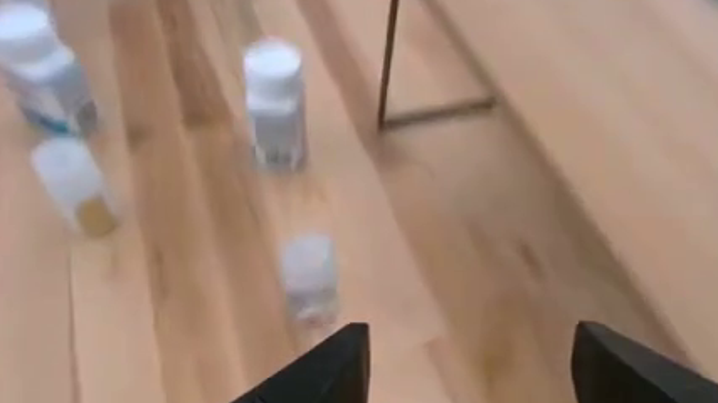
**Question:** For my lab report, what is the width of the small pale translucent medicine bottle at (34,59)? No need to be exact.
**Answer:** 2 inches

